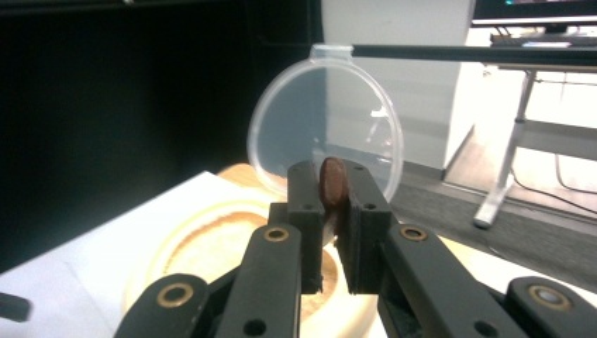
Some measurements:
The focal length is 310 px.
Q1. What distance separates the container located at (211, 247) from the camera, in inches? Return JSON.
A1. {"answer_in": 11}

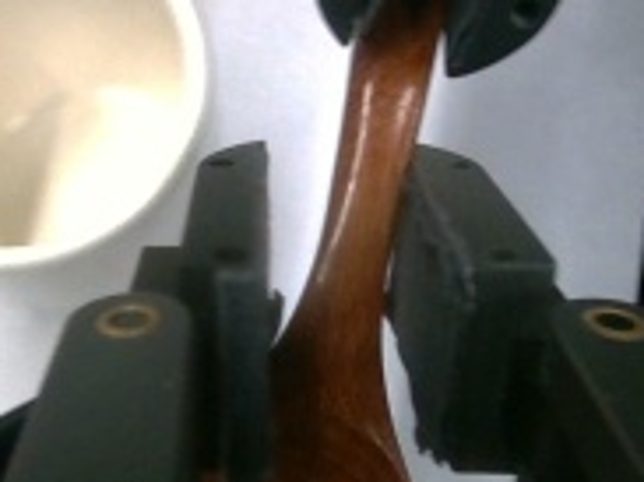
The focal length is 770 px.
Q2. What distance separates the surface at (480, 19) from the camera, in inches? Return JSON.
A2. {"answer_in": 4}

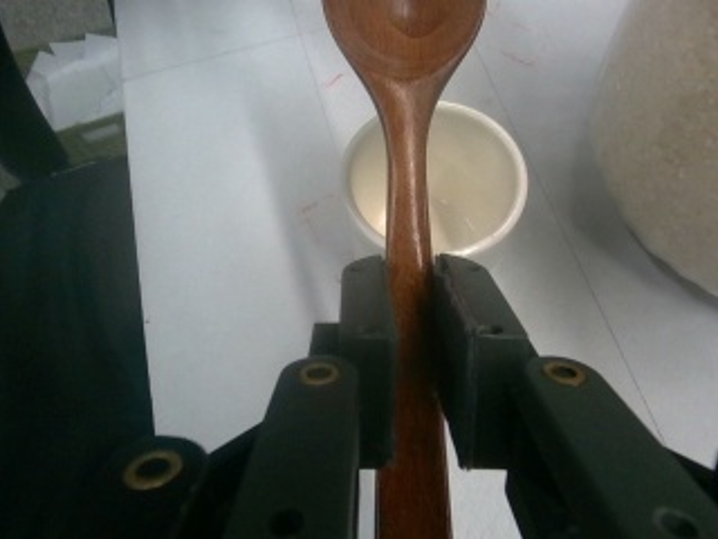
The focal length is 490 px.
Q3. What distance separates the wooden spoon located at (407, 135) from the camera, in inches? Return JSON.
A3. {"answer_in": 4}

